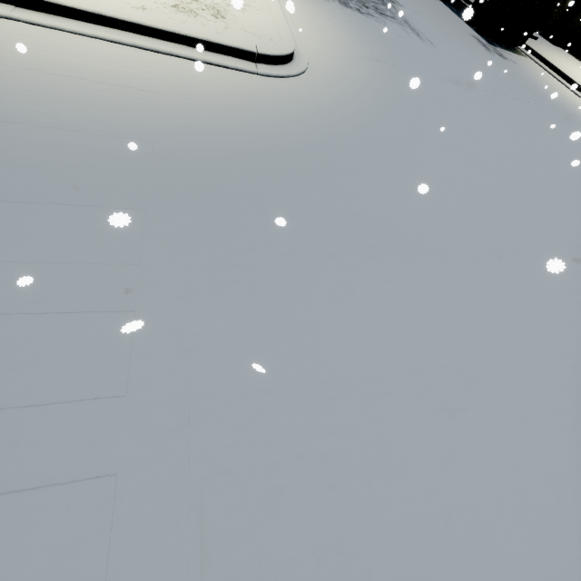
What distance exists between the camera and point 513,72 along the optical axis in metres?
12.9

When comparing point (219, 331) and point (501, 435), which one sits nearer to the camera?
point (219, 331)

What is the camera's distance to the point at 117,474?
2211 mm

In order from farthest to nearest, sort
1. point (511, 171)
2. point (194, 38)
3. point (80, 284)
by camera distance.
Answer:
point (511, 171) > point (194, 38) > point (80, 284)

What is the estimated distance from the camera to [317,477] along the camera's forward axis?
101 inches

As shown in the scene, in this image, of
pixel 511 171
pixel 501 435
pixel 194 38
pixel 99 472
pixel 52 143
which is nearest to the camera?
pixel 99 472

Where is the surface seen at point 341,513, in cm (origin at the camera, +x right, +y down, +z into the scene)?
(43, 189, 246)

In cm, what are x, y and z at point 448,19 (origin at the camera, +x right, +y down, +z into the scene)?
(837, -1441, 1545)

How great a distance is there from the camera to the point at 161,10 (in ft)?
20.1

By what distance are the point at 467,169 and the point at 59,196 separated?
7.57 meters

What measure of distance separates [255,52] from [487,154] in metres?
6.04

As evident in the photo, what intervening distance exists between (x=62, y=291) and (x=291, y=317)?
7.59 ft

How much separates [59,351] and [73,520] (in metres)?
1.29

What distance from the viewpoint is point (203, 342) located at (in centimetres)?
292

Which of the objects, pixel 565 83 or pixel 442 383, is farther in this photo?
pixel 565 83

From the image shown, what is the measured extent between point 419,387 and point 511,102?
40.5 ft

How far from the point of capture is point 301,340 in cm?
322

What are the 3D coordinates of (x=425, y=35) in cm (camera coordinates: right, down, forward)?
(567, -1070, 1221)

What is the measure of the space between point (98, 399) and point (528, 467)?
434 cm

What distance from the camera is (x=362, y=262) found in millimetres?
4094

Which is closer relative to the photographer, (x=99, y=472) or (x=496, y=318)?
(x=99, y=472)

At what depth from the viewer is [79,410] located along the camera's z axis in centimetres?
236

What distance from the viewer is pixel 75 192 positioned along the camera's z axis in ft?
11.3
